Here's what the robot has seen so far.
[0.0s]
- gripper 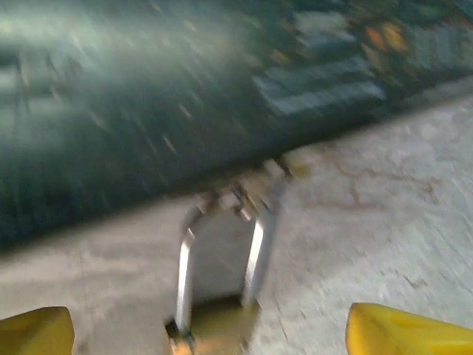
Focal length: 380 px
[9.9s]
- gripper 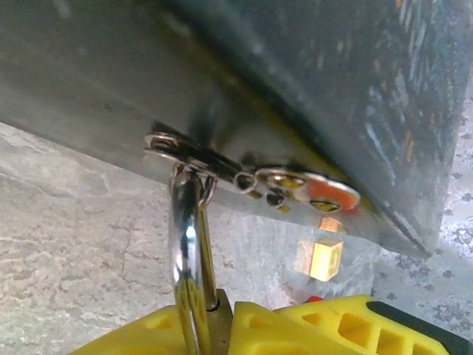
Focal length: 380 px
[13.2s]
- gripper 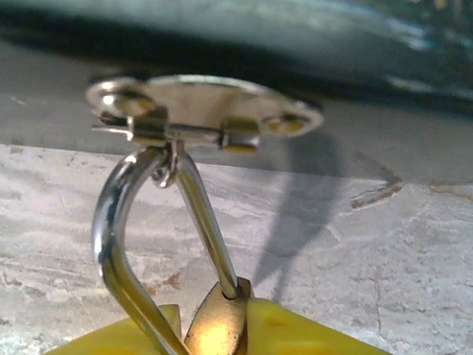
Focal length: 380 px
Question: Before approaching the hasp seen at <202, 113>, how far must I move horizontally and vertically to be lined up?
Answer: I'd say 0.001m to the left and 0.059m up.

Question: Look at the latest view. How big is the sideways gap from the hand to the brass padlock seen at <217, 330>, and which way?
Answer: It's 0.002m to the right.

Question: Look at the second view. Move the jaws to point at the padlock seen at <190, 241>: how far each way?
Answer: 0.003m to the left and 0.034m up to line up with the padlock seen at <190, 241>.

